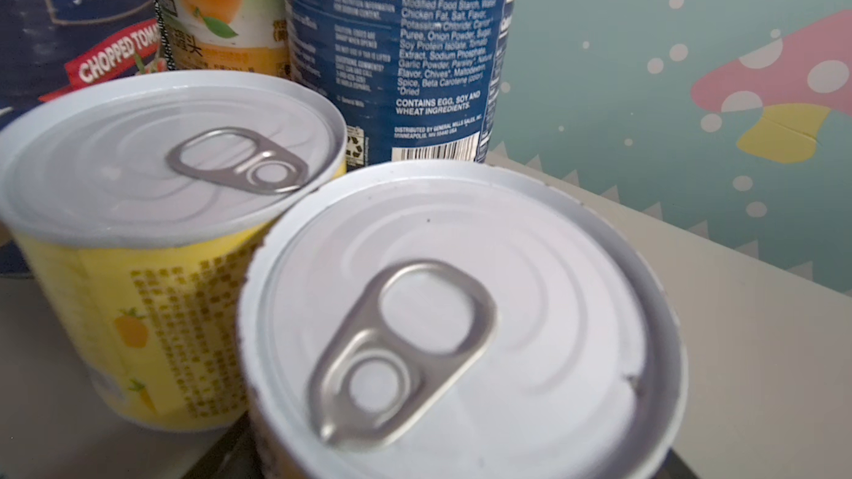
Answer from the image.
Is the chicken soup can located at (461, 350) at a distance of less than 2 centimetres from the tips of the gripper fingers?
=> Nope.
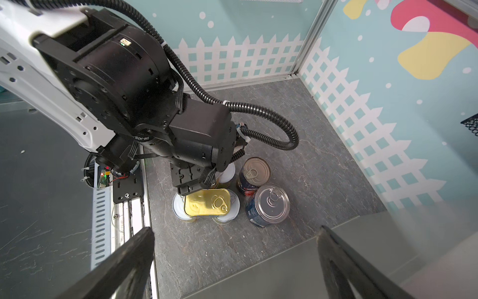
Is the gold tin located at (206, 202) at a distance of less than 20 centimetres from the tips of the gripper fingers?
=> Nope.
